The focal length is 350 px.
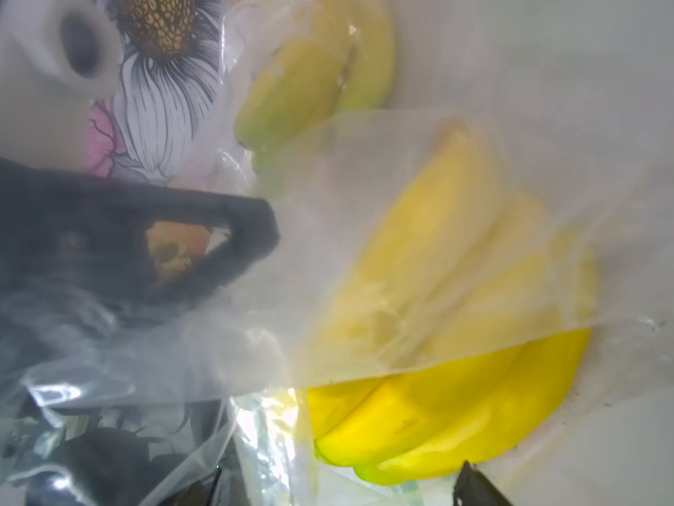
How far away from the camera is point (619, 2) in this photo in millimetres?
162

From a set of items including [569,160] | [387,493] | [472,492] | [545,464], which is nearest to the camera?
[472,492]

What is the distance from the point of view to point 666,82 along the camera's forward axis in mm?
142

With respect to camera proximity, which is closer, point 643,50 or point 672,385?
point 672,385

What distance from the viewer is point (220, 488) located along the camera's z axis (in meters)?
0.272

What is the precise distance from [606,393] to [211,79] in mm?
481

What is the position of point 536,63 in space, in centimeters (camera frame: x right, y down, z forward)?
(9.9, -8.7, 18.3)

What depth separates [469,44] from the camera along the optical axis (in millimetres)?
215

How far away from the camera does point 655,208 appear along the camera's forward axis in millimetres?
134

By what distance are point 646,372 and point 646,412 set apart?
0.044ft

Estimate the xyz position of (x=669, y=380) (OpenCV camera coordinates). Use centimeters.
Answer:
(11.7, 4.2, 11.9)

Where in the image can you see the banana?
(446, 307)

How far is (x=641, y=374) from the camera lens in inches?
4.91

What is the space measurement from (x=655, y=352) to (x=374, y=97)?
0.639ft

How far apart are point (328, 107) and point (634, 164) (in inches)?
6.48

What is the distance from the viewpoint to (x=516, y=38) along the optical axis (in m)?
0.195

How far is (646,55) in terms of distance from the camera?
14.9 cm

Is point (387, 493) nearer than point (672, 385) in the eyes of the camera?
No
